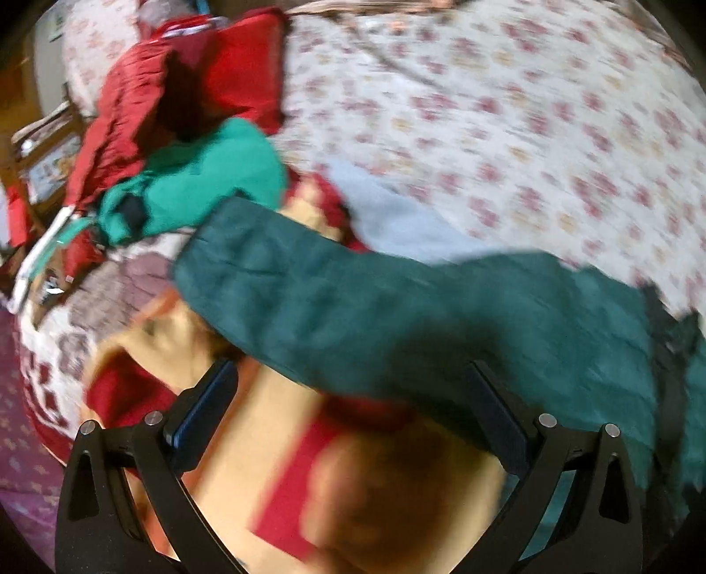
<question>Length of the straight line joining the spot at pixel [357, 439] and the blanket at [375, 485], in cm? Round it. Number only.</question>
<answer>4</answer>
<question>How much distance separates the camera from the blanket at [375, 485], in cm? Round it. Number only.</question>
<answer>16</answer>
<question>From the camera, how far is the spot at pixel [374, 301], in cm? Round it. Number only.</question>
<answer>21</answer>
